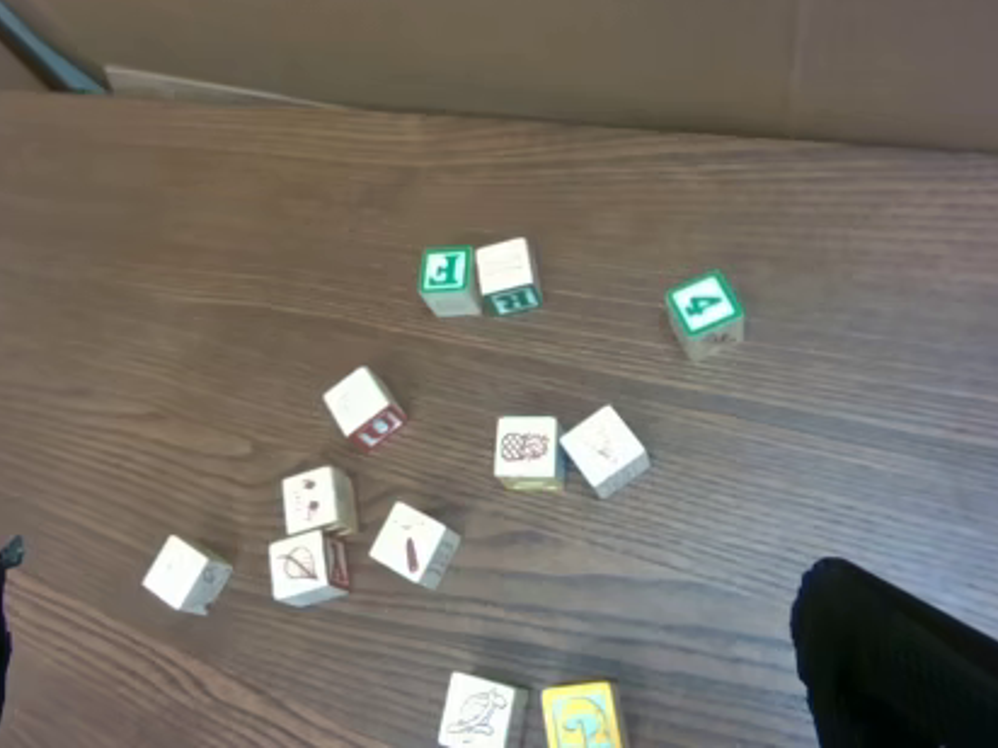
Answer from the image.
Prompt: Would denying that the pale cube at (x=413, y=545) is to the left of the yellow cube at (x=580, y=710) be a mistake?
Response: yes

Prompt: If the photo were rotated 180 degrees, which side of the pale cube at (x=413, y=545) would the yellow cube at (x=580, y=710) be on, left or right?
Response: left

